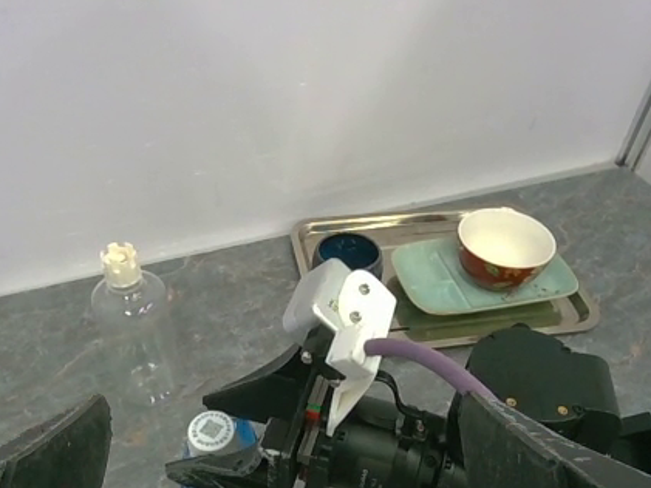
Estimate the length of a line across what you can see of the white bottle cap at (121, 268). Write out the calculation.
Actual span ≈ 3.8 cm
Edge pixels: (117, 243), (125, 286)
Apparent span = √((125 − 117)² + (286 − 243)²) = 44 px
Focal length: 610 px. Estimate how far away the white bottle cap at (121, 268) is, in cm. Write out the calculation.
Depth = focal length × actual span / apparent span = 610 × 3.8 / 44 = 52.7 cm
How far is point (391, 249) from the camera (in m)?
0.826
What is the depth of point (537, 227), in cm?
74.7
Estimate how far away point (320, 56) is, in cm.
71.5
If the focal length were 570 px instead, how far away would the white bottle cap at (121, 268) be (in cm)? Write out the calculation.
Depth = focal length × actual span / apparent span = 570 × 3.8 / 44 = 49.2 cm
